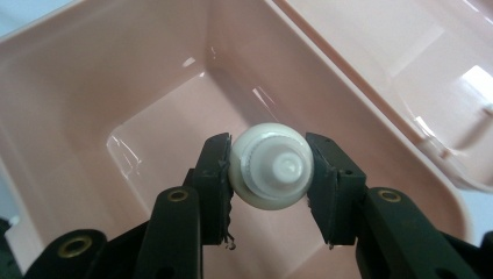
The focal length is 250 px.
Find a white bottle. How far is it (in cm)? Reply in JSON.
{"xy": [271, 158], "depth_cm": 8.1}
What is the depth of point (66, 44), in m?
0.152
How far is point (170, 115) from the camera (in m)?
0.253
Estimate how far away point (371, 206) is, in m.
0.066
